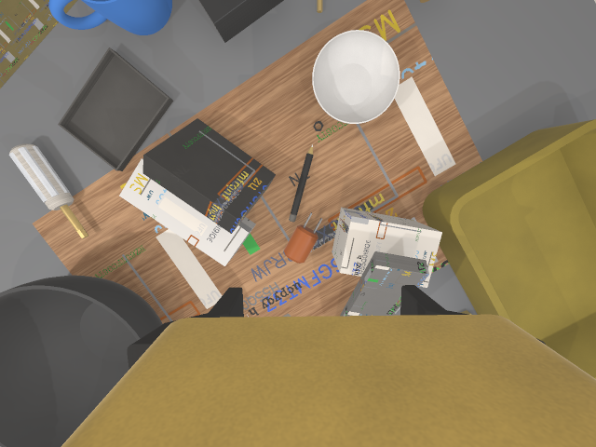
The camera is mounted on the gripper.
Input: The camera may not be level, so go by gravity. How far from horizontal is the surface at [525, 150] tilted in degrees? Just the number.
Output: 90
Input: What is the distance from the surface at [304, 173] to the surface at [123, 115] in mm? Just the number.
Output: 205
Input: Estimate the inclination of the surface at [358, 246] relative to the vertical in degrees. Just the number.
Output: 90
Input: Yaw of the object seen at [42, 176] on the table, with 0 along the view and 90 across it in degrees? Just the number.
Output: 33
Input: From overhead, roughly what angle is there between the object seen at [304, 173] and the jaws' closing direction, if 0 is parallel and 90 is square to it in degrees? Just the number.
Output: 74
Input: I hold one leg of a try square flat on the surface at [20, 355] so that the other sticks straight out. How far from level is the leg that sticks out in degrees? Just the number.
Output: 27
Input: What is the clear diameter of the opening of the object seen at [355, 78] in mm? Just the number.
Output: 83
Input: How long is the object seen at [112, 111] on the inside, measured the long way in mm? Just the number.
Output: 94
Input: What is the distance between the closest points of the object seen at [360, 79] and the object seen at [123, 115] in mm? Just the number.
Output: 149
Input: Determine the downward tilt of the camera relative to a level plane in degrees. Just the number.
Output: 80
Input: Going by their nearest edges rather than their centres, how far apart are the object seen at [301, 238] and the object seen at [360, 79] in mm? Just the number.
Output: 99
